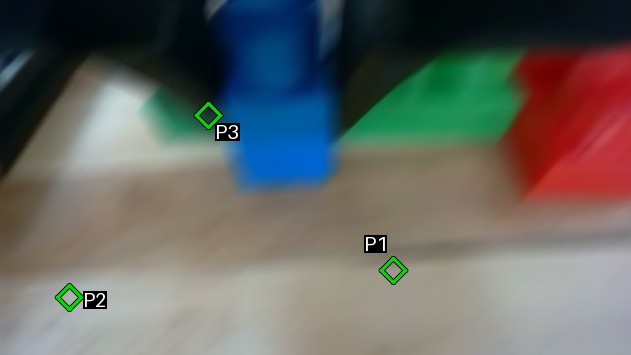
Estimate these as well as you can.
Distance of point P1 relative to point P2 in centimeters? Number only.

10.0

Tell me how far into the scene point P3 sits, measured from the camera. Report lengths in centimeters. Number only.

8.8

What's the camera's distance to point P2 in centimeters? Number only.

9.8

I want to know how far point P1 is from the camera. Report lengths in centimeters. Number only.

9.5

